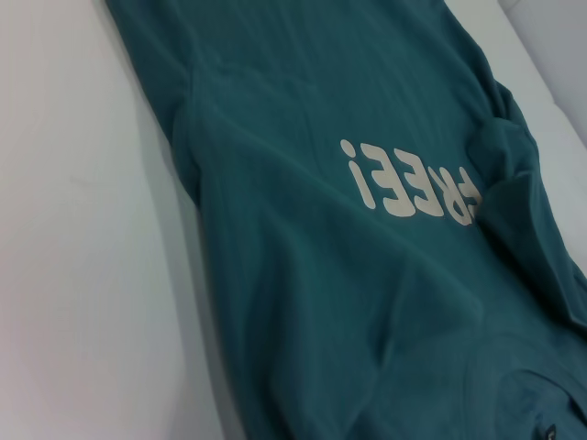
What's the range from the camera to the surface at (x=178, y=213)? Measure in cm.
22.5
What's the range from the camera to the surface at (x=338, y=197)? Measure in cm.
24.8
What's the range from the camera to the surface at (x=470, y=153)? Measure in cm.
47.5
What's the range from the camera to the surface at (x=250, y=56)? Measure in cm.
30.9
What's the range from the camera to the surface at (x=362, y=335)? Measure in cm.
23.3
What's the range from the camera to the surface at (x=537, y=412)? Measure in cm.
32.5
